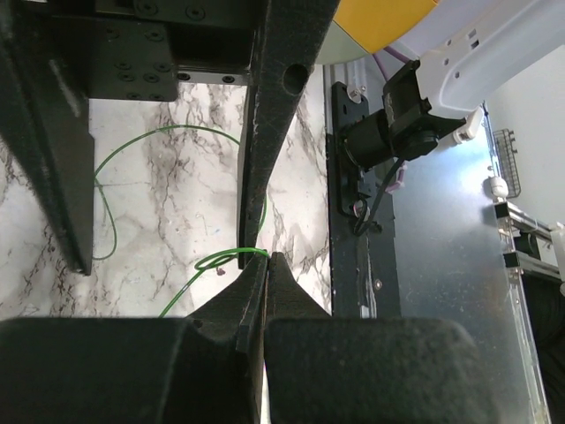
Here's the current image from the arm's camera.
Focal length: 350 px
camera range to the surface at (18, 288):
22 cm
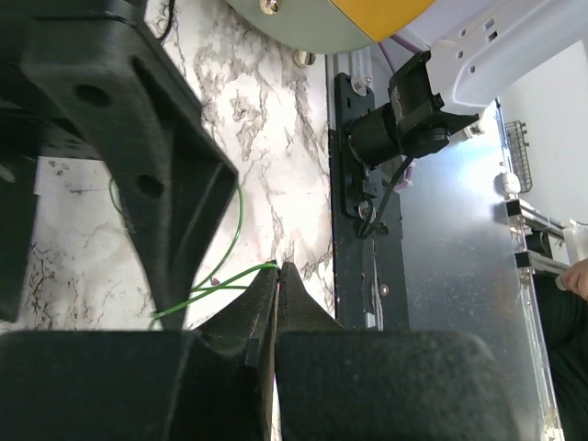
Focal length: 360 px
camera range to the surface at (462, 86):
30 cm
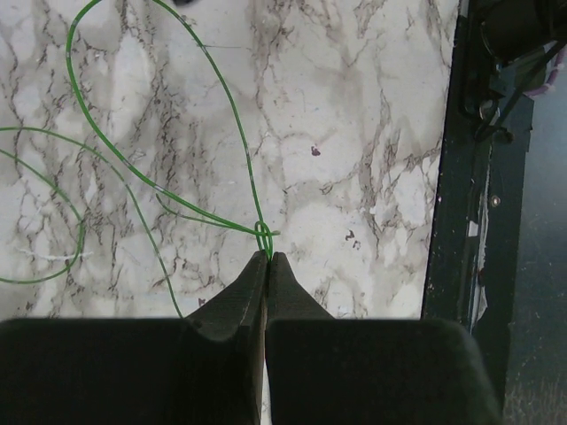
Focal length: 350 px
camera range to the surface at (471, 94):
37 cm
